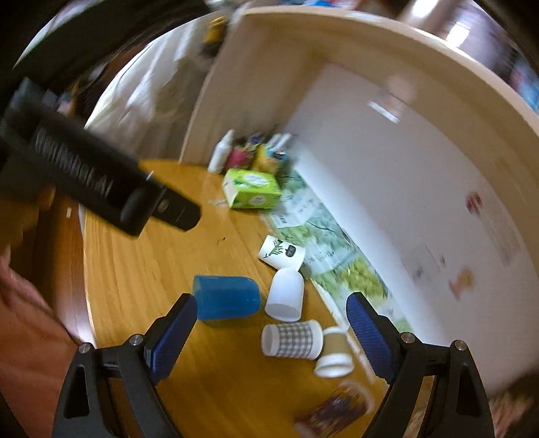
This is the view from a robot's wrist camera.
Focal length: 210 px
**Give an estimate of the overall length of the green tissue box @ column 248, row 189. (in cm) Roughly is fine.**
15 centimetres.

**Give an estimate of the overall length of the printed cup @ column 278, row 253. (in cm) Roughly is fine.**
9 centimetres.

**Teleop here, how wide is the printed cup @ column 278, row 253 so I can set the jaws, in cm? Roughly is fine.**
6 centimetres.

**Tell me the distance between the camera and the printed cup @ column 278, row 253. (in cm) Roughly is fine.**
40 centimetres.

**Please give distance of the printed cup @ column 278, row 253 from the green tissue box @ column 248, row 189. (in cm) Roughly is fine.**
17 centimetres.

